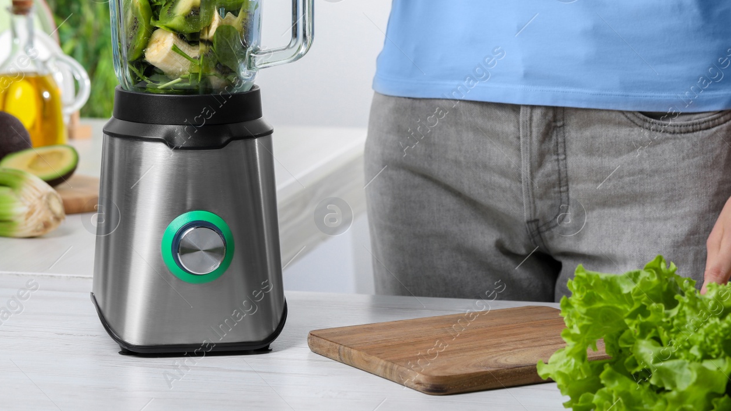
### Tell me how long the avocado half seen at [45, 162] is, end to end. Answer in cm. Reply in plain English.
At its longest, the avocado half seen at [45, 162] measures roughly 9 cm.

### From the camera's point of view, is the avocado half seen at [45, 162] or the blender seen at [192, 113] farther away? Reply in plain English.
Given the blender seen at [192, 113] and the avocado half seen at [45, 162], the farther one from the lens is the avocado half.

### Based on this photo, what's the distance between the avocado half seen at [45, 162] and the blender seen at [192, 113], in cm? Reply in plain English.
The estimated distance from the blender seen at [192, 113] to the avocado half seen at [45, 162] is 64 cm.

